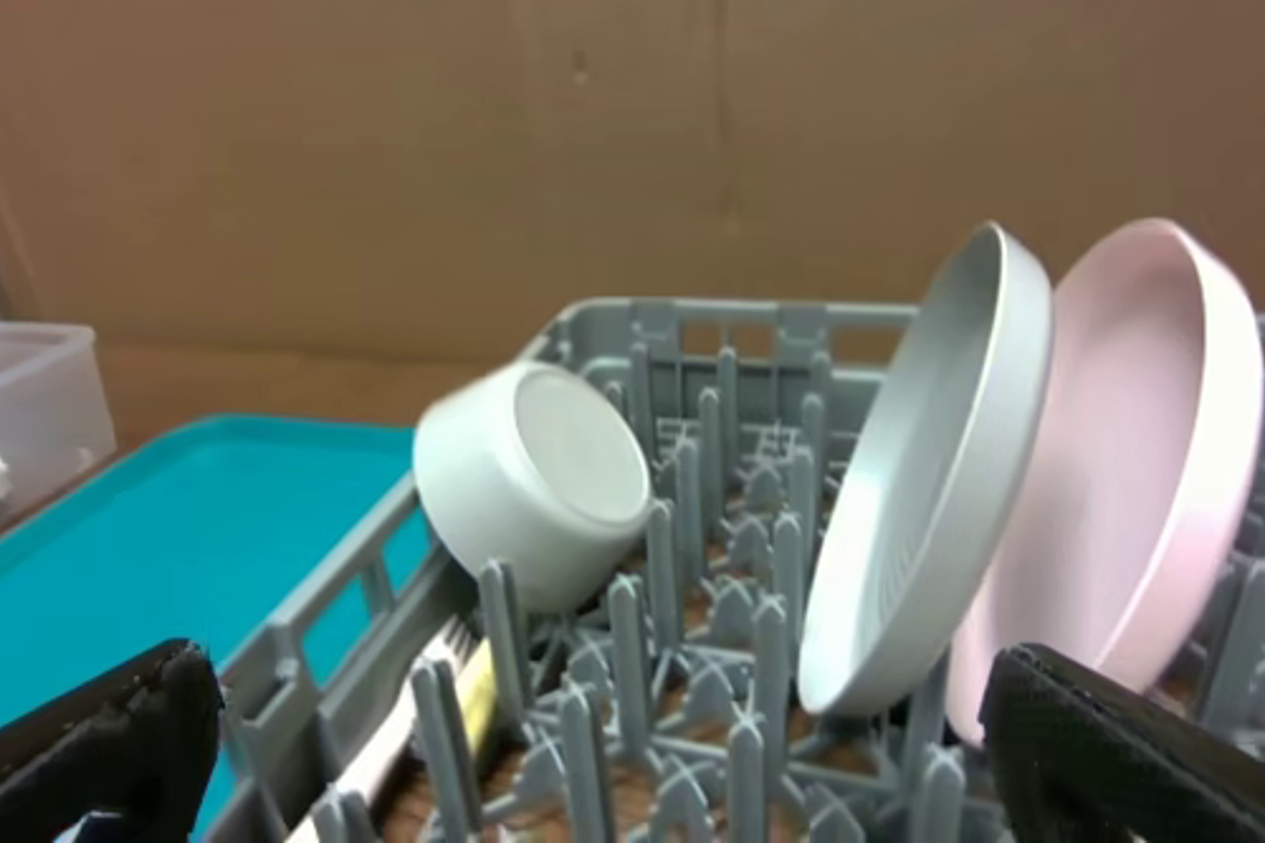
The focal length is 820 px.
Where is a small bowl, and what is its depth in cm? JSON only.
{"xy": [524, 454], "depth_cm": 33.8}
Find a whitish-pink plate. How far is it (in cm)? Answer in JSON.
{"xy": [1127, 510], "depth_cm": 26.7}
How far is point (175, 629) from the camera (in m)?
0.432
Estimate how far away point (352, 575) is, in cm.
31.0
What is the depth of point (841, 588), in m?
0.352
